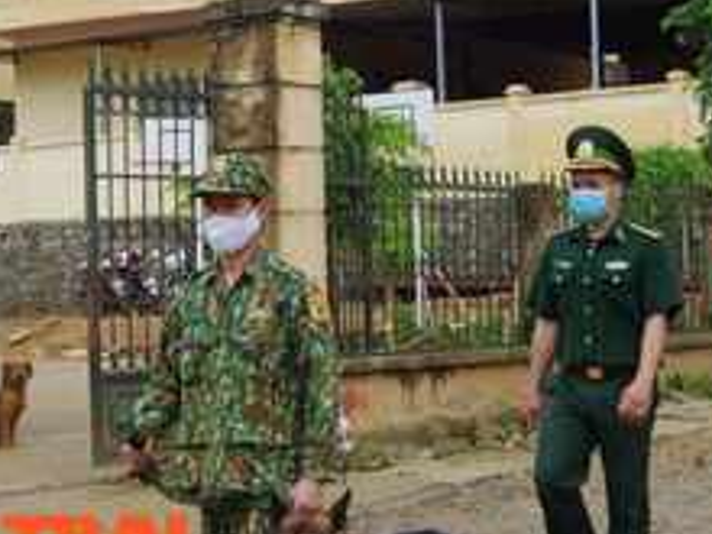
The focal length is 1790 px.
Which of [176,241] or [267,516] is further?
[176,241]

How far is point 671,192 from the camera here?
15.9 meters

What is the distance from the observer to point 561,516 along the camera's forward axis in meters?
6.78

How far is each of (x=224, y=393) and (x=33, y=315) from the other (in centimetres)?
2421

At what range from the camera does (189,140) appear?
11964 mm

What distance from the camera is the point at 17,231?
29.2 meters

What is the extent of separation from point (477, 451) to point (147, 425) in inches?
287

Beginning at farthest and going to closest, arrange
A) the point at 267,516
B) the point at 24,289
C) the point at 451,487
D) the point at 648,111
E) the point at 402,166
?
the point at 24,289 > the point at 648,111 > the point at 402,166 > the point at 451,487 > the point at 267,516

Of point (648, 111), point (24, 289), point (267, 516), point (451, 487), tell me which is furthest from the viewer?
point (24, 289)

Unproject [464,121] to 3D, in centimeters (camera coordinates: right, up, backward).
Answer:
(149, 201, -2463)

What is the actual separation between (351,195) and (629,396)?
5683 millimetres

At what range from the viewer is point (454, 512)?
1024cm

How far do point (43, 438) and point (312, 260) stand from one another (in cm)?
396

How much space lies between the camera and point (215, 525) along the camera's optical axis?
5317 mm

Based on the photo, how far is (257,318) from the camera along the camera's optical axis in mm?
5204

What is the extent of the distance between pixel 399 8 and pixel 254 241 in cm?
2260

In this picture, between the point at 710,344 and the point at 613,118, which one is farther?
the point at 613,118

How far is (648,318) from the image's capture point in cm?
669

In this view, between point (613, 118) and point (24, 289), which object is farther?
point (24, 289)

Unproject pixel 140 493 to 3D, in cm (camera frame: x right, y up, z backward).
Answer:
(-125, -134, -1103)

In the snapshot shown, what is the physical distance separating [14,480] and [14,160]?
18.0m

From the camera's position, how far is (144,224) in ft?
37.2

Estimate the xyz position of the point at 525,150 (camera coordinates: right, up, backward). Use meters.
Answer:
(2.28, 1.57, -24.06)
